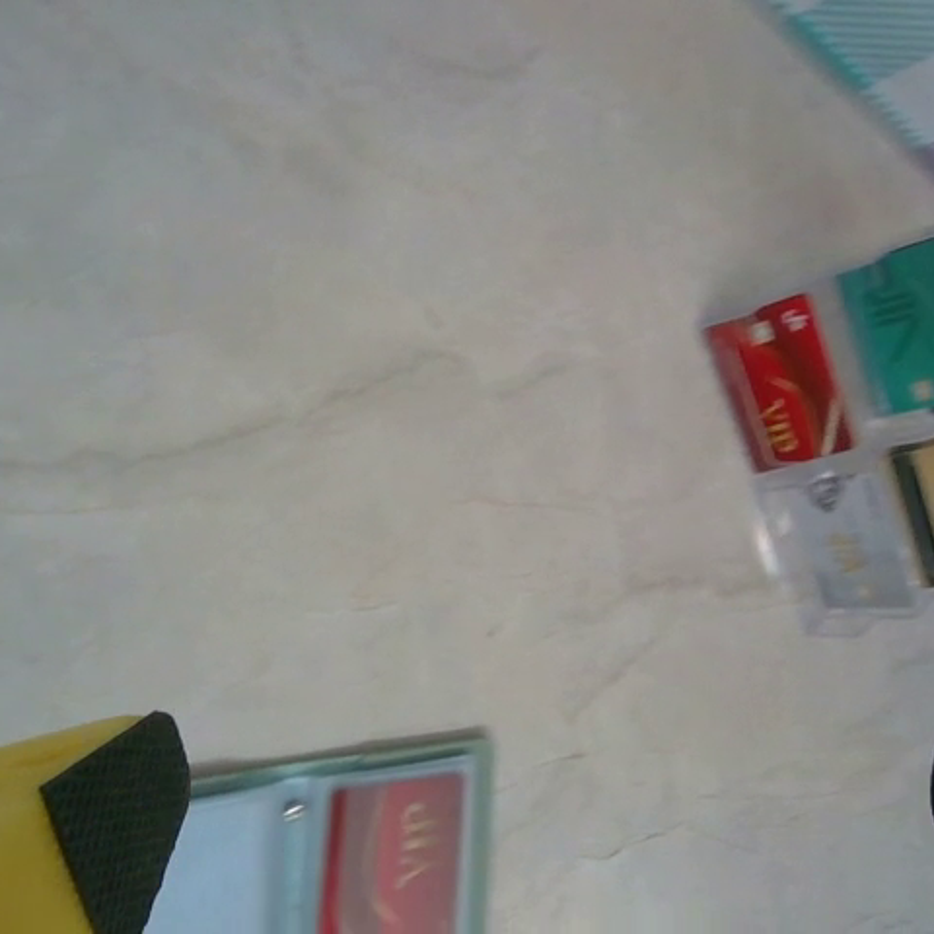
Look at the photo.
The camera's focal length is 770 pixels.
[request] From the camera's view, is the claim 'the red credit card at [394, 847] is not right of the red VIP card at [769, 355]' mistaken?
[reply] no
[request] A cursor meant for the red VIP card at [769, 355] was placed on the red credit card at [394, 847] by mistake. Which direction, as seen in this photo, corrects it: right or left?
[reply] right
